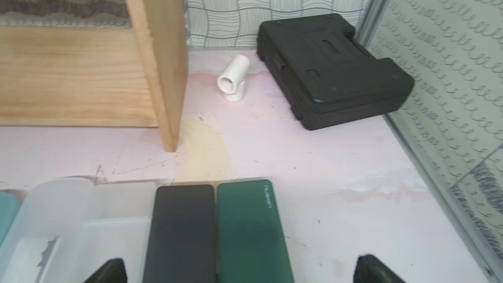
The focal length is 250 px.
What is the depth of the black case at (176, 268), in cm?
23.6
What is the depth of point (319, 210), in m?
0.308
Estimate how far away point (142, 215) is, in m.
0.266
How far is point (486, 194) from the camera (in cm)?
34.0
